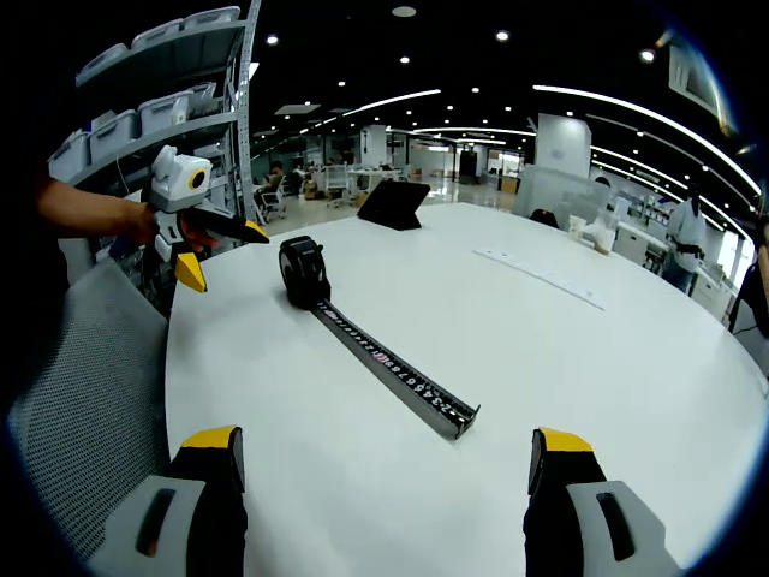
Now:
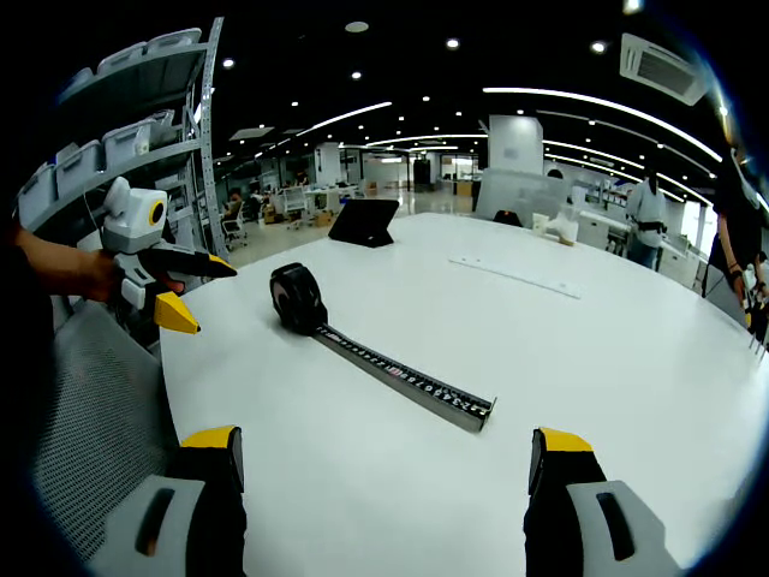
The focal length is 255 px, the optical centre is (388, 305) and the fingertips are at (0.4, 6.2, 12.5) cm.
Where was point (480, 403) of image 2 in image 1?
[462, 408]
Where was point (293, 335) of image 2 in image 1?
[293, 308]
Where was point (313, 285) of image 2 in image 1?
[317, 260]
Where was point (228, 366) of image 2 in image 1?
[226, 329]
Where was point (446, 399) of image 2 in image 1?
[426, 397]
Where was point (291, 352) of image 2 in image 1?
[288, 324]
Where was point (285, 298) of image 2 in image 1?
[289, 270]
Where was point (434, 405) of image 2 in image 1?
[414, 402]
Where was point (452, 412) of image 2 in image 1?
[431, 413]
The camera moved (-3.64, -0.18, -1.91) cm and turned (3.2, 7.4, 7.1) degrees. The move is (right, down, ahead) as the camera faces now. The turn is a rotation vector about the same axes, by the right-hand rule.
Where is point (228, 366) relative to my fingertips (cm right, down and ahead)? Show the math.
Same point in image 1: (226, 329)
Lens distortion: noticeable, but triangulation still works here
Without the rotation = (226, 329) rotated by (-3.2, -7.4, -7.1) degrees = (179, 371)
Disparity in x = 179 − 228 = -49 px
Pixels from centre = 179 − 388 = -209 px
Depth = (focal length × move right − pixels from centre × move ahead) / disparity = (255 × (-3.64) − (-209) × (-1.91)) / (-49) = (-928.2 − 399.19) / (-49) = -1327.39 / (-49) = 27.1 cm
Right of the camera ≈ -20.3 cm
Down from the camera ≈ 7.7 cm
Offset = (right, down, depth) − fingertips = (-20.3, 7.7, 27.1) − (0.4, 6.2, 12.5) = (-20.7, 1.5, 14.6) cm
If I closed now, would that point be between the fingertips? no
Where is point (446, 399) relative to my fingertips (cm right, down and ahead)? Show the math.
Same point in image 1: (426, 397)
Lens distortion: small
Without the rotation = (426, 397) rotated by (-3.2, -7.4, -7.1) degrees = (405, 409)
Disparity in x = 405 − 446 = -41 px
Pixels from centre = 405 − 388 = 17 px
Depth = (focal length × move right − pixels from centre × move ahead) / disparity = (255 × (-3.64) − 17 × (-1.91)) / (-41) = (-928.2 − (-32.47)) / (-41) = -895.73 / (-41) = 21.8 cm
Right of the camera ≈ 5.3 cm
Down from the camera ≈ 8.7 cm
Offset = (right, down, depth) − fingertips = (5.3, 8.7, 21.8) − (0.4, 6.2, 12.5) = (4.9, 2.5, 9.3) cm
If I closed now, would that point be between the fingertips? no
